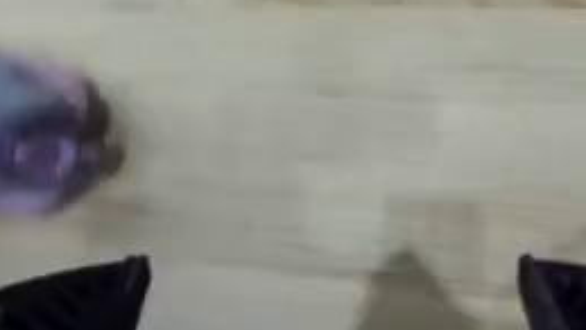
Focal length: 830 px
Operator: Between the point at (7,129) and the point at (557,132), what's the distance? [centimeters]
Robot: Just about 25.1cm.
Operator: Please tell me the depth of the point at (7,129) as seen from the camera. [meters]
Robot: 0.385m from the camera.
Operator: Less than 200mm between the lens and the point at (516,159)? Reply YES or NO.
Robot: NO.
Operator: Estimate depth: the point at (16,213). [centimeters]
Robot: 44.0cm.
